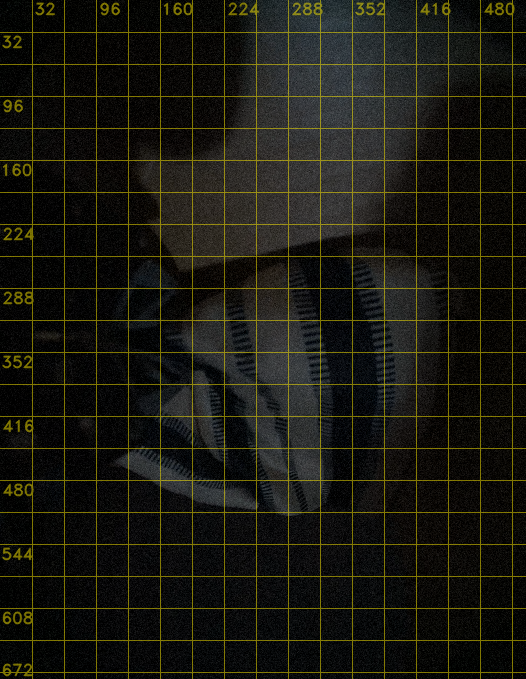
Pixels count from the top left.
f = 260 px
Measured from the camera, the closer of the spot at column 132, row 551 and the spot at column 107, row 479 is the spot at column 132, row 551.
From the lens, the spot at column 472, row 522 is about 119mm away.
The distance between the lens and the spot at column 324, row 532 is 648mm.
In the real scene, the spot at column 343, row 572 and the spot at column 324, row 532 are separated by 119mm, point to point.
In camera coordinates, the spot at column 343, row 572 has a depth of 580mm.
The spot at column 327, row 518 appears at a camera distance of 668mm.
